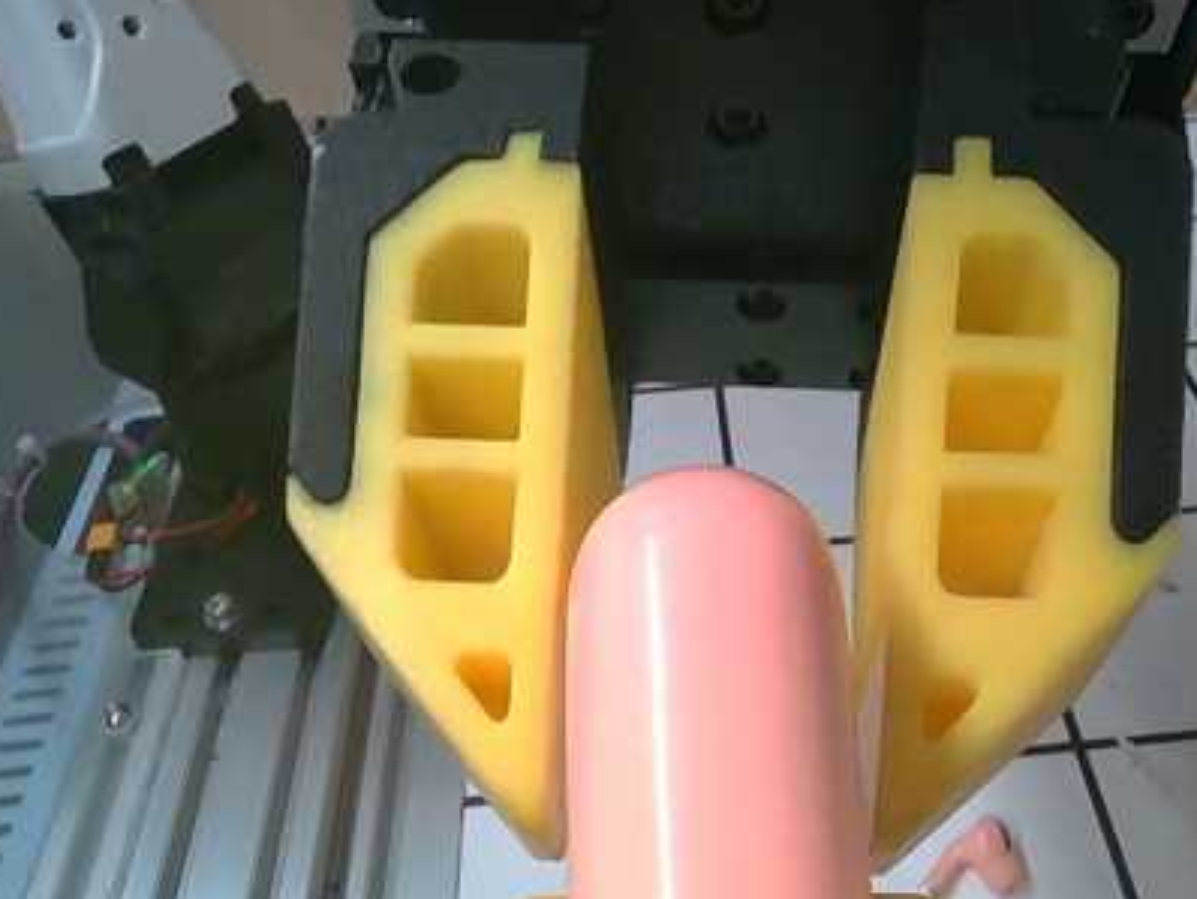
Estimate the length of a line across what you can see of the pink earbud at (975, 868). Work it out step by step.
Actual size ~ 2.1 cm
Edge pixels: (952, 845), (1005, 898)
Size in pixels = sqrt((1005 - 952)**2 + (898 - 845)**2) = 75 px
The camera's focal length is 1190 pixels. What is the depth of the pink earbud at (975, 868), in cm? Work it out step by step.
Distance = focal length * actual size / size in pixels = 1190 * 2.1 / 75 = 33.3 cm
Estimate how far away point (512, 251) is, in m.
0.112
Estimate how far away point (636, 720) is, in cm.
7.7
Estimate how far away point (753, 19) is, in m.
0.122
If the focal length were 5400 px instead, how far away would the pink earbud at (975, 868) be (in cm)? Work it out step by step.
Distance = focal length * actual size / size in pixels = 5400 * 2.1 / 75 = 151.2 cm
